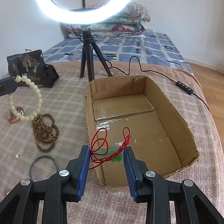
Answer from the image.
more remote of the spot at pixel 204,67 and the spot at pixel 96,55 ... The spot at pixel 204,67
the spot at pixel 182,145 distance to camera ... 8.7 inches
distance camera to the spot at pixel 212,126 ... 11.6 inches
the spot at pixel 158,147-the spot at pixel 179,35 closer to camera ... The spot at pixel 158,147
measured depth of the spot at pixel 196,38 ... 45.7 inches
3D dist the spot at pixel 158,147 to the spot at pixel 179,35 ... 61.9 inches
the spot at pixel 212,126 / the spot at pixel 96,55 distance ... 24.7 inches
